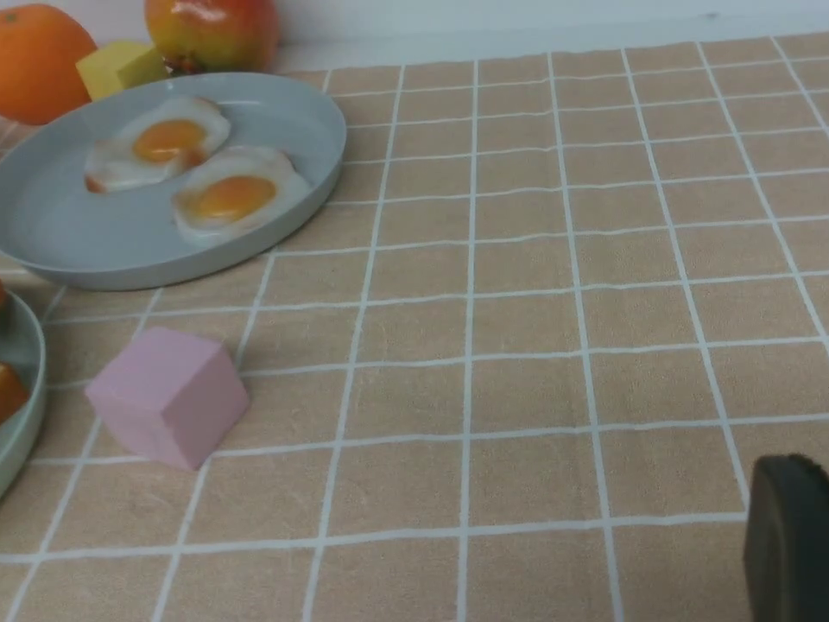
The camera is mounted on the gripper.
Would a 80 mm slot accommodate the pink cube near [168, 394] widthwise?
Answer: Yes.
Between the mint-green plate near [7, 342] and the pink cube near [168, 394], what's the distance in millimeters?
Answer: 114 mm.
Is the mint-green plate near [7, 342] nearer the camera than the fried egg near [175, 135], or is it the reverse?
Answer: The mint-green plate.
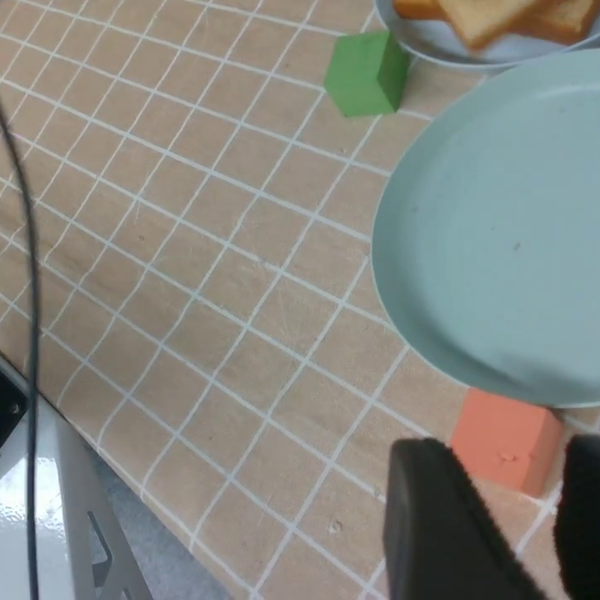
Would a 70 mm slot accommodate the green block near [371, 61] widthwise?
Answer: Yes.
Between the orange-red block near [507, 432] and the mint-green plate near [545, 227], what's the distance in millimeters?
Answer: 116 mm.
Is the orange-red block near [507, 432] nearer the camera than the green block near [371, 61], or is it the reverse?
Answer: The orange-red block.
